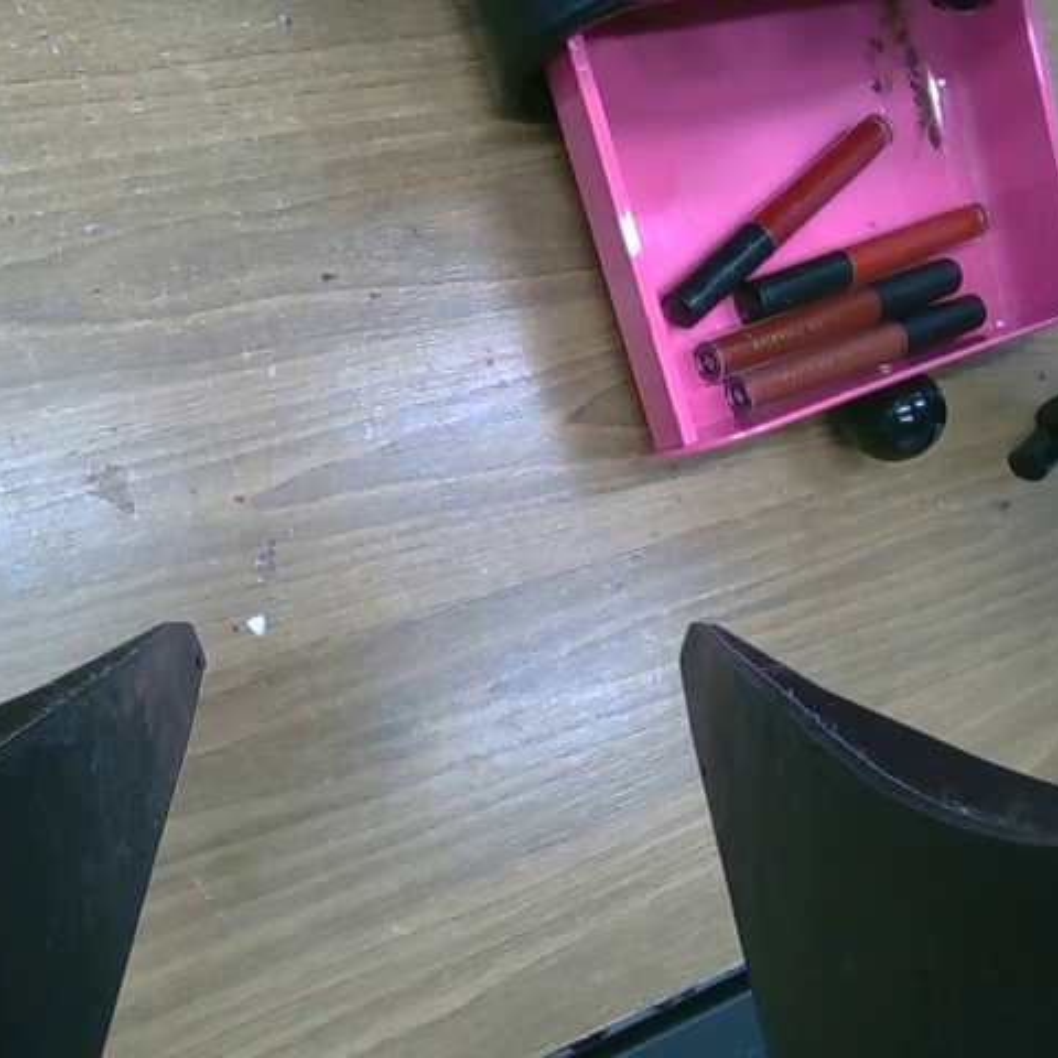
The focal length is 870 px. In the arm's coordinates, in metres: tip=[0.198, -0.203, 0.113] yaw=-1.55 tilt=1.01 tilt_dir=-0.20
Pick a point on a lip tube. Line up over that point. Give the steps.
Lip tube: pixel (907, 292)
Going straight down, the gripper lands at: (340, 638)
Offset right in the picture ≈ 0.182 m
Offset up in the picture ≈ 0.112 m
Picture right, in the arm's axes = (cos(yaw), sin(yaw)) = (cos(-1.55), sin(-1.55)) = (0.021, -1.000)
Picture up, in the arm's axes = (-sin(yaw), cos(yaw)) = (1.000, 0.021)
Move = offset right · picture right + offset up · picture up = 0.182 · (0.021, -1.000) + 0.112 · (1.000, 0.021) = (0.116, -0.180) m
Target = tip + move = (0.198, -0.203) + (0.116, -0.180) = (0.314, -0.383) m
Distance to move = √(0.116² + (-0.180)²) = 0.214 m
Lined up already (within 0.02 m)? 0.214 ≥ 0.02, so no
